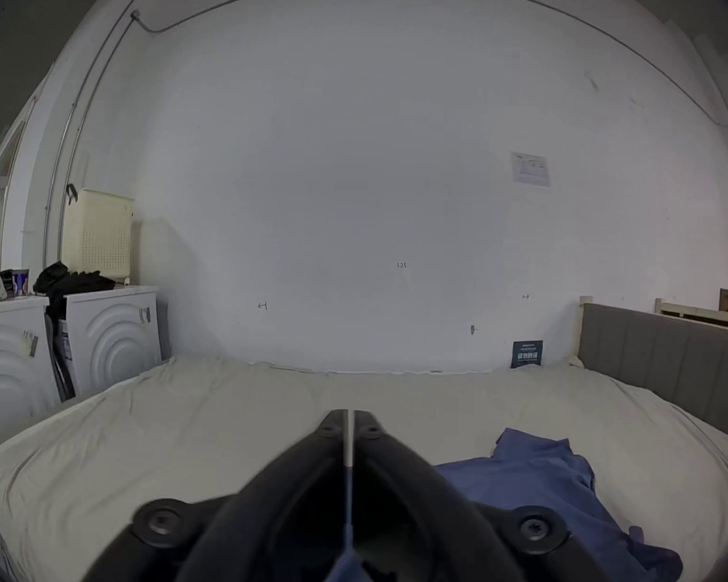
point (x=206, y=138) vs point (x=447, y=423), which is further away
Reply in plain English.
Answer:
Point (x=206, y=138) is deeper.
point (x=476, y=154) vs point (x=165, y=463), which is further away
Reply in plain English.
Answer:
Point (x=476, y=154) is deeper.
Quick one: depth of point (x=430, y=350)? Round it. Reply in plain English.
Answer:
I'd say 118 centimetres.
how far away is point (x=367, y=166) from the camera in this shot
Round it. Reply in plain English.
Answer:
It's 114 centimetres away.
